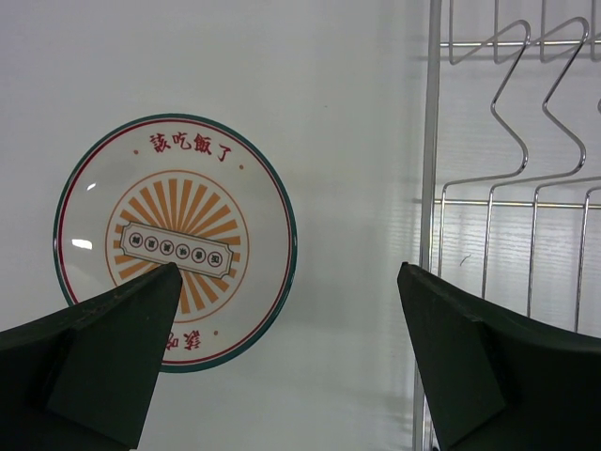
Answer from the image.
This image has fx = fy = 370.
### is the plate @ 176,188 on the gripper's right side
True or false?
False.

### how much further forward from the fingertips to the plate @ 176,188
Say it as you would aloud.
One hundred thirty-three millimetres.

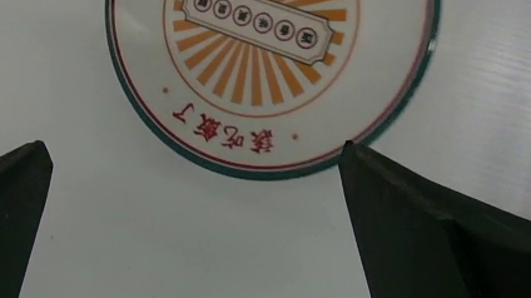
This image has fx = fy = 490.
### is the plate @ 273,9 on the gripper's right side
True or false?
True.

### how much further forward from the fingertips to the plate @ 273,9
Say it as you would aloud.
One hundred forty-three millimetres.

